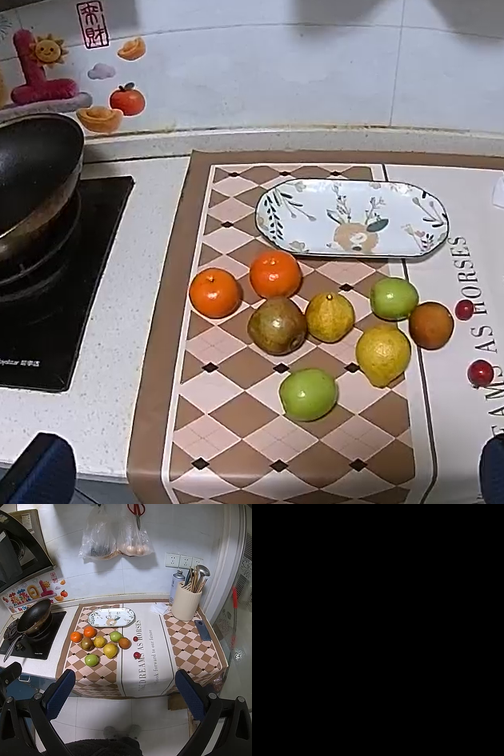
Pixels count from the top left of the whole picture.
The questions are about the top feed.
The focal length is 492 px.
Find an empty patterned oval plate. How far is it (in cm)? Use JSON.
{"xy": [351, 216], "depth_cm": 72.3}
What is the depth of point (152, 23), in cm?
65.8
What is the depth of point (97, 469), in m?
0.500
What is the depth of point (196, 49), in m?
0.698
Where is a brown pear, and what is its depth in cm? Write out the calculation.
Position in the image: (275, 324)
Opposite edges: (257, 346), (298, 308)
Span in pixels = √((298 − 257)² + (346 − 308)²) = 56 px
Real span ≈ 6.4 cm
Distance from the camera = focal length × real span ÷ span in pixels = 492 × 6.4 ÷ 56 = 56.2 cm
